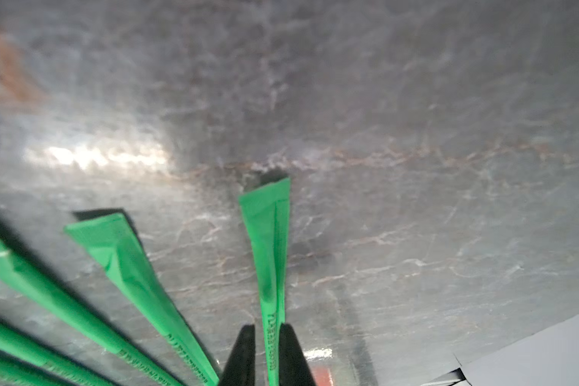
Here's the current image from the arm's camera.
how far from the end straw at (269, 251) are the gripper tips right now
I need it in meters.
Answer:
roughly 0.037 meters
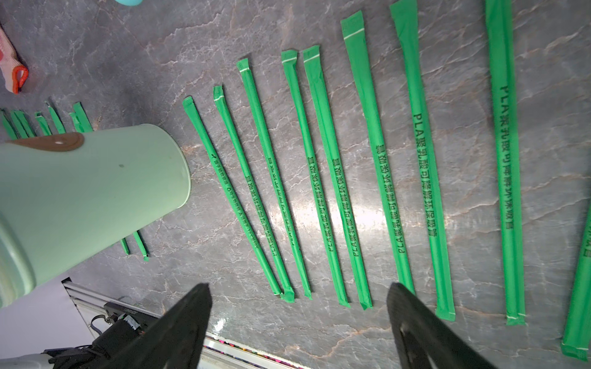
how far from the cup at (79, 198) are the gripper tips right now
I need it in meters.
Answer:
roughly 0.184 meters
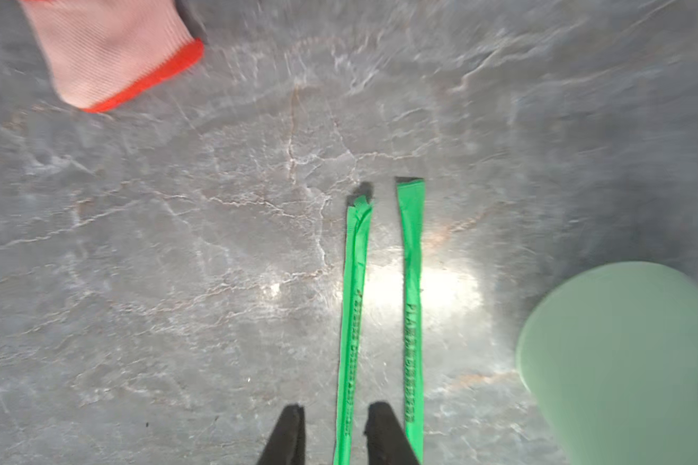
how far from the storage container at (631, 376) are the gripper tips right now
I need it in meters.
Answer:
roughly 0.136 meters
